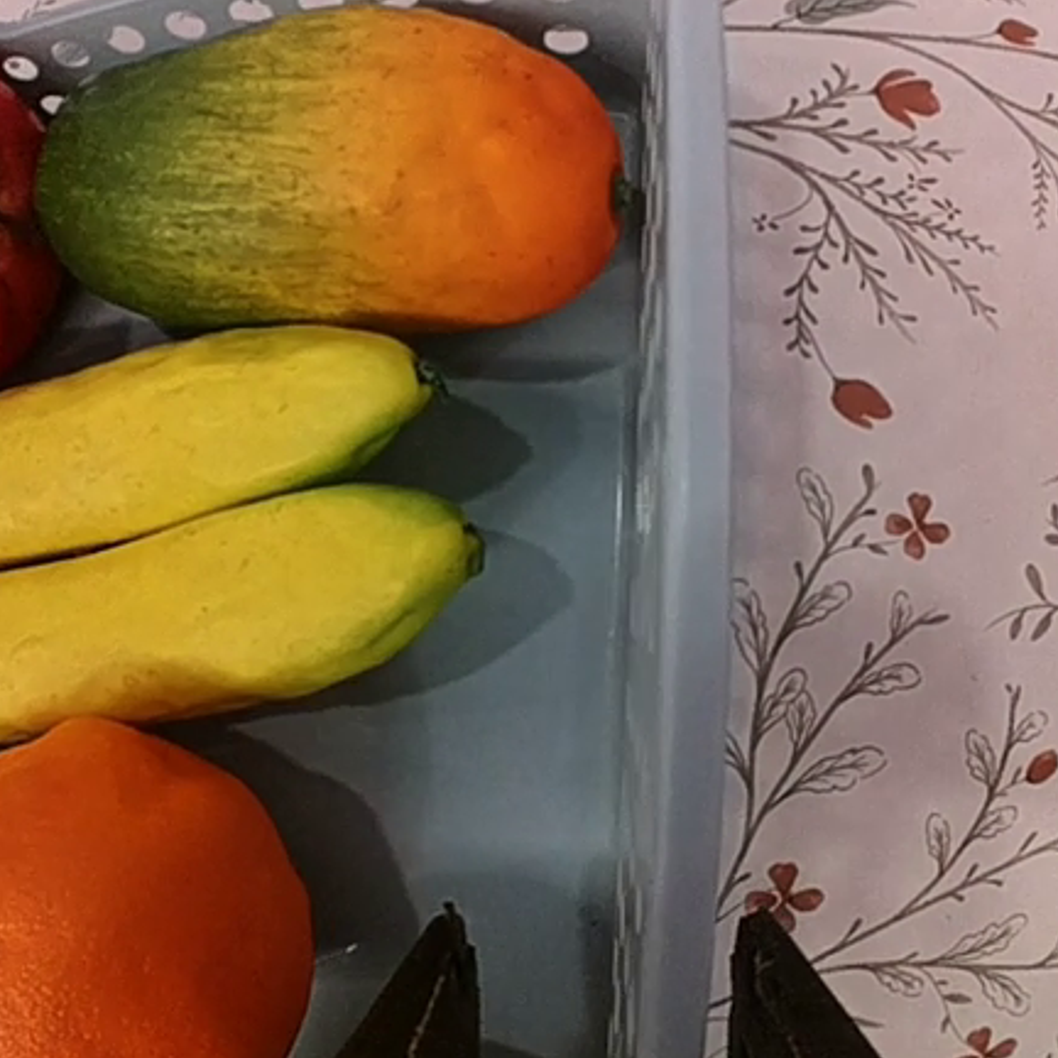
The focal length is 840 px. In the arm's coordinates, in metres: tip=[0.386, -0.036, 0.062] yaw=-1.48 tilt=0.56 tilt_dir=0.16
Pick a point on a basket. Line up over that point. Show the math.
Basket: pixel (522, 770)
Where the gripper would land: (612, 838)
Offset right in the image ≈ -0.016 m
Offset up in the image ≈ 0.012 m
Image right, in the arm's axes = (cos(yaw), sin(yaw)) = (cos(-1.48), sin(-1.48)) = (0.091, -0.996)
Image up, in the arm's axes = (-sin(yaw), cos(yaw)) = (0.996, 0.091)
Move = offset right × image right + offset up × image up = -0.016 × (0.091, -0.996) + 0.012 × (0.996, 0.091) = (0.010, 0.017) m
Target = tip + move = (0.386, -0.036) + (0.010, 0.017) = (0.396, -0.019) m
Distance to move = √(0.010² + 0.017²) = 0.01972 m
Lined up before the move (within 0.02 m)? 0.01972 < 0.02, so yes
